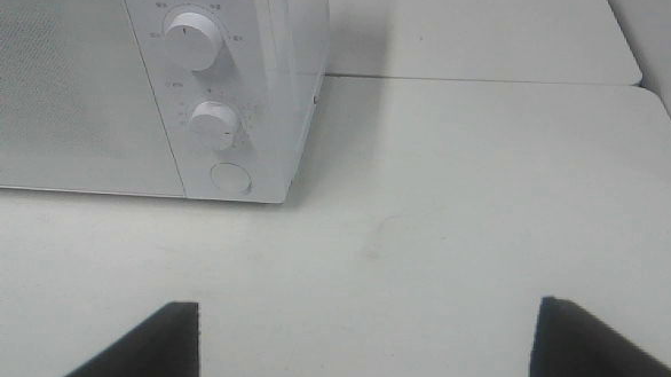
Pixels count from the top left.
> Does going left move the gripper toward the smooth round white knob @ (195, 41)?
Yep
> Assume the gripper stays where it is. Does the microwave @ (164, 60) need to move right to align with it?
Yep
